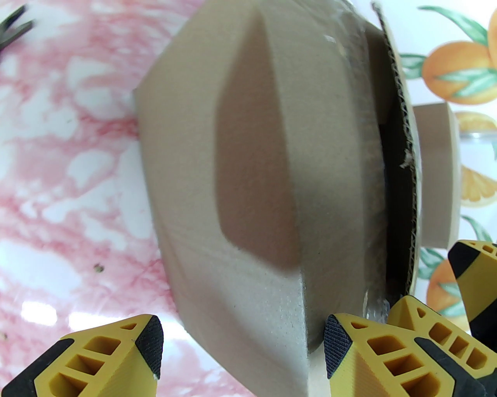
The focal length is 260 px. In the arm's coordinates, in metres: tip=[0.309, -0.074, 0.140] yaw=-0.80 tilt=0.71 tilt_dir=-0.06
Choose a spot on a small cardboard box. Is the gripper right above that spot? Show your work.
Small cardboard box: pixel (278, 135)
Going straight down, the gripper lands at: (140, 252)
Offset right in the picture ≈ 0.007 m
Offset up in the picture ≈ 0.066 m
Picture right, in the arm's axes = (cos(yaw), sin(yaw)) = (cos(-0.80), sin(-0.80)) = (0.697, -0.717)
Picture up, in the arm's axes = (-sin(yaw), cos(yaw)) = (0.717, 0.697)
Move = offset right × picture right + offset up × picture up = 0.007 × (0.697, -0.717) + 0.066 × (0.717, 0.697) = (0.052, 0.041) m
Goal = tip + move = (0.309, -0.074) + (0.052, 0.041) = (0.361, -0.033) m
Distance to move = √(0.052² + 0.041²) = 0.066 m
Lined up (within 0.02 m)? 0.066 ≥ 0.02, so no
